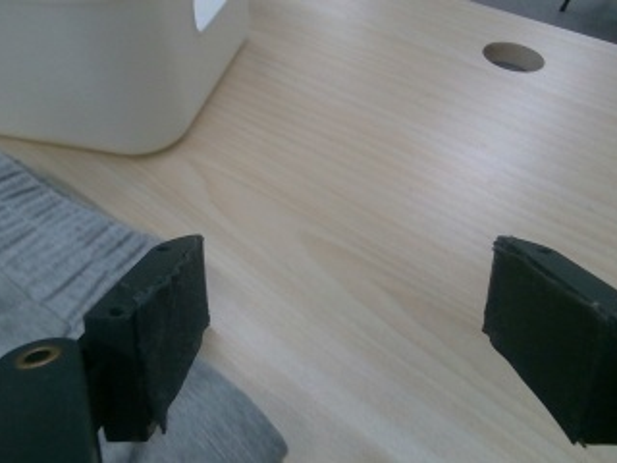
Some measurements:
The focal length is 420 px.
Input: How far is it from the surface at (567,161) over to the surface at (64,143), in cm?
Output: about 31.0cm
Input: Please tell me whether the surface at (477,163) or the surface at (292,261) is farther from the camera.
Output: the surface at (477,163)
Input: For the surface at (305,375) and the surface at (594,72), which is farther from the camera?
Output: the surface at (594,72)
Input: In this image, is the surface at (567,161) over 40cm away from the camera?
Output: no
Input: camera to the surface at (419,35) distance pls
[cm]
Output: about 36.2cm
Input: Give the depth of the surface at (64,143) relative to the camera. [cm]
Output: about 24.9cm
